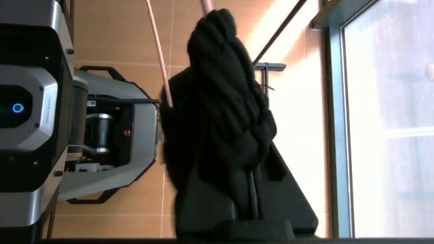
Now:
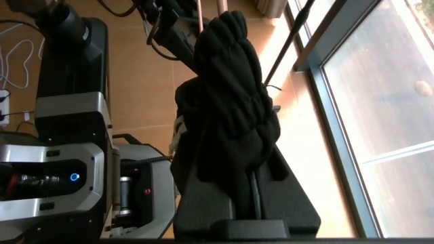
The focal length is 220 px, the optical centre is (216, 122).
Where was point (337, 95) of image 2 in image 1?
[349, 64]
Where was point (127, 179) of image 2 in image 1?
[108, 116]
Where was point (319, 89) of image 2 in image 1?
[332, 54]
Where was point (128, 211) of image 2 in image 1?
[106, 150]
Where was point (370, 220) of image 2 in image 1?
[346, 196]
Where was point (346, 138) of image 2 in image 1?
[346, 112]
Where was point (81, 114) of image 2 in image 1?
[27, 27]
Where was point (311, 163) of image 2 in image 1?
[304, 131]
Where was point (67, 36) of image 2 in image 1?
out of view
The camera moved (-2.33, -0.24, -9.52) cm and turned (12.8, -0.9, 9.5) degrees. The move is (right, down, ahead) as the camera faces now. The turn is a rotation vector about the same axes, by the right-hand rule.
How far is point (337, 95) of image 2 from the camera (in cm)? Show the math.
In image 1: (349, 64)
Lens distortion: small
Without the rotation = (349, 64) rotated by (-12.8, 0.9, -9.5) degrees = (341, 93)
Disparity in x = 341 − 337 = 4 px, too small to triangulate
Depth by eye ≈ 141.2 cm
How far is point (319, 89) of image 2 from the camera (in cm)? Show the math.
In image 1: (332, 54)
Lens distortion: small
Without the rotation = (332, 54) rotated by (-12.8, 0.9, -9.5) degrees = (322, 87)
Disparity in x = 322 − 319 = 3 px, too small to triangulate
Depth by eye ≈ 140.2 cm
